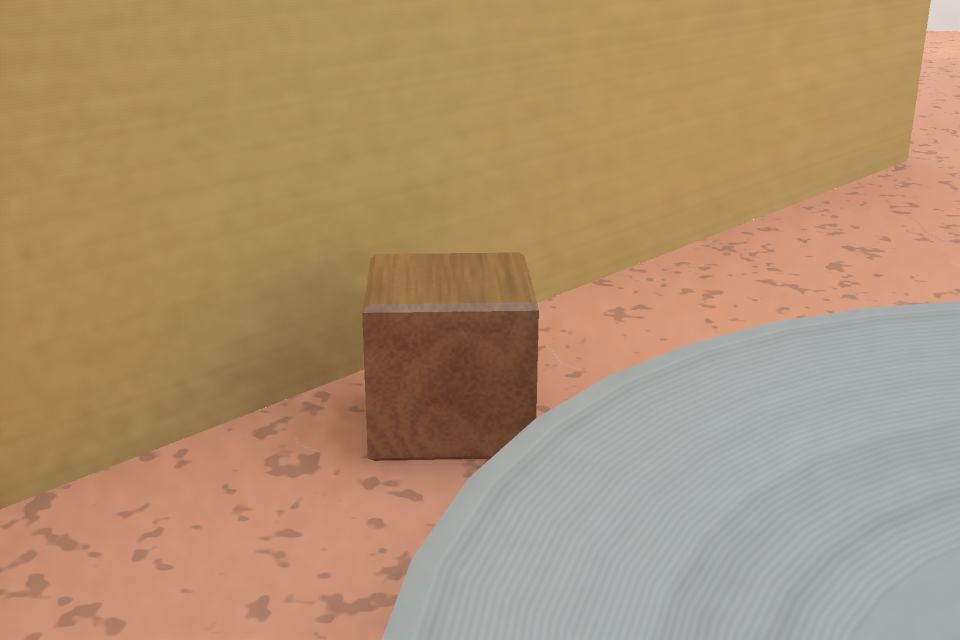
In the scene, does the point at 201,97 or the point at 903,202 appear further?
the point at 903,202

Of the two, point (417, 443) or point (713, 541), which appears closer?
point (713, 541)

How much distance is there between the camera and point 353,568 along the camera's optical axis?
166mm

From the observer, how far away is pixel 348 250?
0.223m

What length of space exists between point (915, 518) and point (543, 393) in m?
0.079

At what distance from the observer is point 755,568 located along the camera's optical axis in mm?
151

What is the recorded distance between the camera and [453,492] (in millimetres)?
187

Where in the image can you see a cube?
(448,354)

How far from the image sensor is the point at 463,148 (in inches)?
9.43

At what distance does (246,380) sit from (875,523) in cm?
11.5

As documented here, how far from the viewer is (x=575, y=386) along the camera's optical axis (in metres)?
0.227

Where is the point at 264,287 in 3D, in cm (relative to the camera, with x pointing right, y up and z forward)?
(-4.1, 0.6, 21.0)

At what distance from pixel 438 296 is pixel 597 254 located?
0.104 metres

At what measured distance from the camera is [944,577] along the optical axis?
0.516ft

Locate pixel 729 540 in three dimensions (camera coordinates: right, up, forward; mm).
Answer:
(35, -31, 154)

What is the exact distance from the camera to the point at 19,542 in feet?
0.566

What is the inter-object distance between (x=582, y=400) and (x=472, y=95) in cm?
9.3

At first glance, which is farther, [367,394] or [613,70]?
[613,70]
